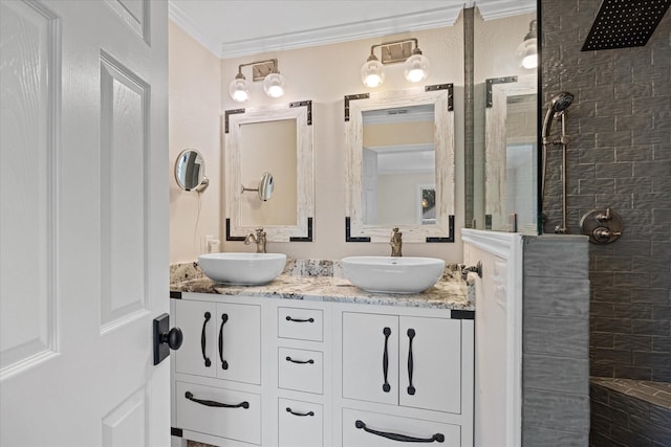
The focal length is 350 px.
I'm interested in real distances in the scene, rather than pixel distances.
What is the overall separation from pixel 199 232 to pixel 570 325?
6.61 ft

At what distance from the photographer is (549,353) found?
0.81m

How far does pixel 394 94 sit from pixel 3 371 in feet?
6.86

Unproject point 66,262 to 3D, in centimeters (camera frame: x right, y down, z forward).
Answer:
(-41, 6, 53)

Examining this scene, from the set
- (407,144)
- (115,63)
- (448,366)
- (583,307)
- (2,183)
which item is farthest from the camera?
(407,144)

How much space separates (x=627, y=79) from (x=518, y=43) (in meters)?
1.22

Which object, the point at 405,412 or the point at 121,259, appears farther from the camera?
the point at 405,412

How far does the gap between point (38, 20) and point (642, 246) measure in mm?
2285

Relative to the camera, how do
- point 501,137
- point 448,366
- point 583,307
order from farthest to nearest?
point 448,366
point 501,137
point 583,307

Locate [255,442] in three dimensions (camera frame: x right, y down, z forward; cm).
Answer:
(-39, 108, 172)

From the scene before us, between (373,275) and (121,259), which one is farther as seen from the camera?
(373,275)

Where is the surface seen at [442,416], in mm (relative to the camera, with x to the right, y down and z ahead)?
(458, 822, 1491)

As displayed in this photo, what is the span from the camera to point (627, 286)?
1707 millimetres

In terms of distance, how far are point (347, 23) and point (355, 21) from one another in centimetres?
5

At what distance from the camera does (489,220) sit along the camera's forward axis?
4.19 ft

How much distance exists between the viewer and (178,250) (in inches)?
80.9

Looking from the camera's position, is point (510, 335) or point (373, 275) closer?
point (510, 335)

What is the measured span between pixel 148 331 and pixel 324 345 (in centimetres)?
101

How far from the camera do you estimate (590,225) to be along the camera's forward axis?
5.71 feet

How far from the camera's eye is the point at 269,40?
90.8 inches

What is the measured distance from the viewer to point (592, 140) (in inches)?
68.4

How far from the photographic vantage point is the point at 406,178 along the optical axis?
2.10m

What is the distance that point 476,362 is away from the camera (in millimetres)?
1438
